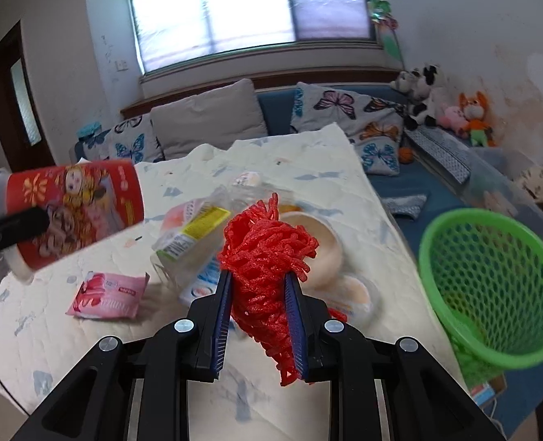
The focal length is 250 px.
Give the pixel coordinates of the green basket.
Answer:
[495, 273]

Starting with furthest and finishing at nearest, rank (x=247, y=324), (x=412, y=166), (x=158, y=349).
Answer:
(x=412, y=166)
(x=247, y=324)
(x=158, y=349)

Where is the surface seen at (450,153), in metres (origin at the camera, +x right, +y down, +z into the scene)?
(0.771, -0.279, 0.848)

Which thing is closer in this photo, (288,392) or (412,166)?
(288,392)

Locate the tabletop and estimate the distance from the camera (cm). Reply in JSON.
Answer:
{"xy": [64, 343], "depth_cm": 21.1}

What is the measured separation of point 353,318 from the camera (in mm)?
198

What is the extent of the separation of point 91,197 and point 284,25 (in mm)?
2132

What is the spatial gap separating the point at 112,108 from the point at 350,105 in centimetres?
155.2

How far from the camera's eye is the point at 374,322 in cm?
21.8

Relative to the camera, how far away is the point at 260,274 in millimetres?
115

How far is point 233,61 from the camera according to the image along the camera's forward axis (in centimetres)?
167.9

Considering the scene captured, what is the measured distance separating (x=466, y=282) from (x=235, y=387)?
0.439m

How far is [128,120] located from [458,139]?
1.741m

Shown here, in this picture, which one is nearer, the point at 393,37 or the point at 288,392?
the point at 288,392

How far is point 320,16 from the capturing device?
1.509 metres

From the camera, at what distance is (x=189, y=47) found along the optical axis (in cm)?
166.7

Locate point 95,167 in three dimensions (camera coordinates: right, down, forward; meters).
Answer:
(-0.125, -0.038, 0.145)

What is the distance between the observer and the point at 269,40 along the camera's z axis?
1663 millimetres

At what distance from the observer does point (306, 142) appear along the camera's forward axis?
59.0cm
